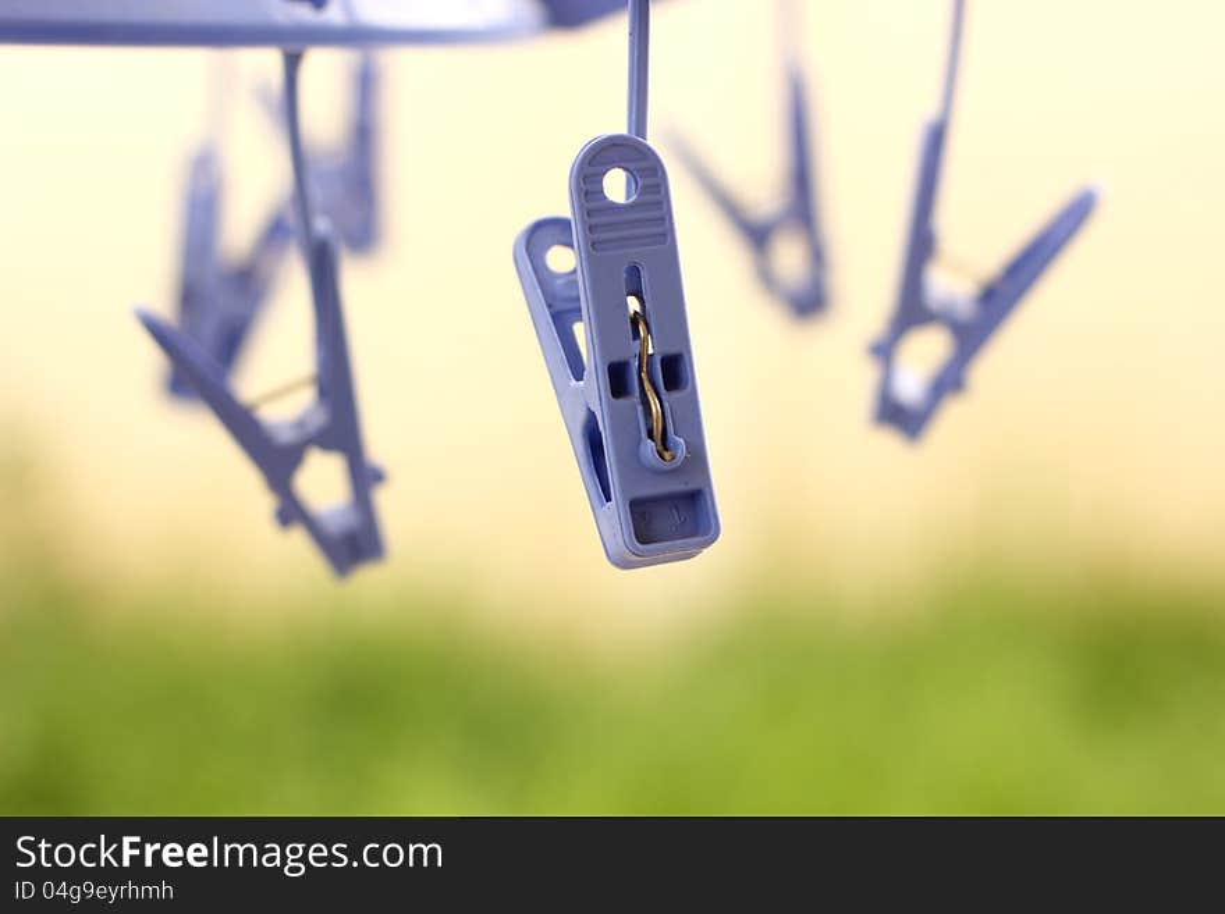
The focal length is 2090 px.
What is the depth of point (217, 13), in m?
0.365
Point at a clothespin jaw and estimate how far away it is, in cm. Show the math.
Location: (624, 356)
Edge pixels: (590, 143), (657, 561)
Span in the image = √((657 - 590)² + (561 - 143)²) = 423 px
Actual span ≈ 6.8 cm
Depth = focal length · actual span / span in the image = 2090 · 6.8 / 423 = 33.6 cm
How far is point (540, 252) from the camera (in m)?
0.357
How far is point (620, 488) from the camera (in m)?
0.332
